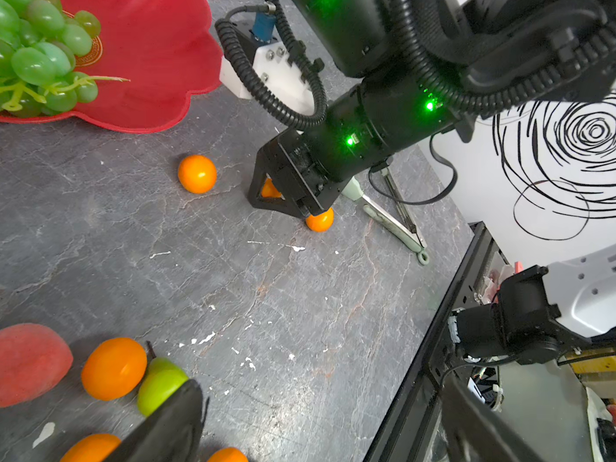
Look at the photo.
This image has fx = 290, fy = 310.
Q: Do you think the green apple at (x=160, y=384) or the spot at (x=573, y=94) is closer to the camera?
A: Pretty sure it's the spot at (x=573, y=94).
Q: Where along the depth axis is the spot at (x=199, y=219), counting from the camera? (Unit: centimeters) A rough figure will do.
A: Its depth is about 28 cm.
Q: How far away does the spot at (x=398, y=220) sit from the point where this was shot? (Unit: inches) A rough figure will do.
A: 18 in from the camera.
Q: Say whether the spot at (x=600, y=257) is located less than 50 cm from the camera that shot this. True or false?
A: true
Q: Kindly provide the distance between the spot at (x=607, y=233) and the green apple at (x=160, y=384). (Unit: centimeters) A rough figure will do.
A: Somewhere around 72 cm.
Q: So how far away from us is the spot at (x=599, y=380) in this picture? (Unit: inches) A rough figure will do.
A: 23 in.
